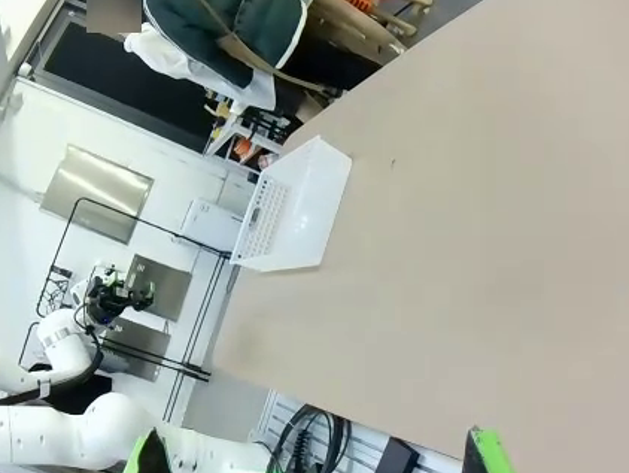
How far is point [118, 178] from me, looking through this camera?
425.0 cm from the camera.
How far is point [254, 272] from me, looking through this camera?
114.6 cm from the camera.
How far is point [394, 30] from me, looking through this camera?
317.8 cm from the camera.
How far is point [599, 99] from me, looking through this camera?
44.0 cm from the camera.
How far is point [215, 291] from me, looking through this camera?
449.8 cm from the camera.
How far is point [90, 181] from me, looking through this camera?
414.8 cm from the camera.
